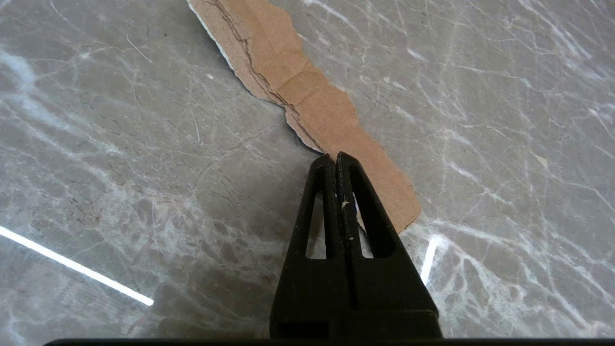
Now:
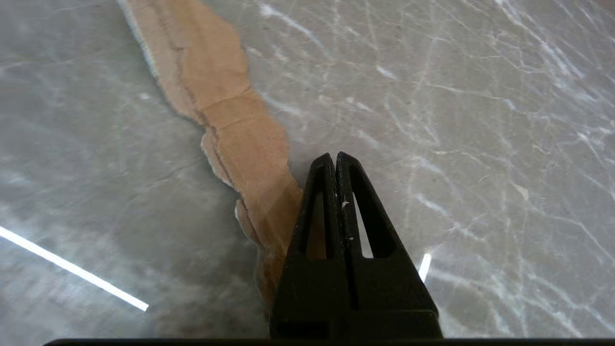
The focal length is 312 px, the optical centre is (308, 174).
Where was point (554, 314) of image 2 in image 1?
[576, 268]
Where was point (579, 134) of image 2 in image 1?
[590, 110]
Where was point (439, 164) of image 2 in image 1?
[468, 136]
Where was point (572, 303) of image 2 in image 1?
[591, 259]
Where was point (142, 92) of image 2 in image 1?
[208, 73]
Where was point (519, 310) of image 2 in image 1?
[545, 264]
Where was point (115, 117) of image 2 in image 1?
[187, 95]
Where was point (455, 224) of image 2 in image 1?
[485, 189]
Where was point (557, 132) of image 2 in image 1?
[569, 108]
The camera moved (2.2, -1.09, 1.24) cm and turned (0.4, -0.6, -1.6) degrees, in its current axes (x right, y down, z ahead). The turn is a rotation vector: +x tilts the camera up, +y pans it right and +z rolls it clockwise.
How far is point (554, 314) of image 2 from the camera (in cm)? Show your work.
Same point in image 1: (576, 268)
Lens distortion: small
With the camera's turn undone = (576, 268) rotated by (-0.4, 0.6, 1.6) degrees = (580, 279)
Parallax in y = 279 - 314 = -35 px
Pixels from centre = 279 - 174 = 105 px
Depth = (focal length · move down - pixels from centre · move ahead) / parallax = (312 · (-1.09) - 105 · 1.24) / (-35) = (-340.08 - 130.2) / (-35) = -470.28 / (-35) = 13.4 cm
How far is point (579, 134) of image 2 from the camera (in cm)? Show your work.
Same point in image 1: (590, 110)
Lens distortion: small
With the camera's turn undone = (590, 110) rotated by (-0.4, 0.6, 1.6) degrees = (597, 120)
Parallax in x = 597 - 579 = 18 px
Pixels from centre = 597 - 308 = 289 px
Depth = (focal length · move right - pixels from centre · move ahead) / parallax = (312 · 2.2 - 289 · 1.24) / 18 = (686.4 - 358.36) / 18 = 328.04 / 18 = 18.2 cm
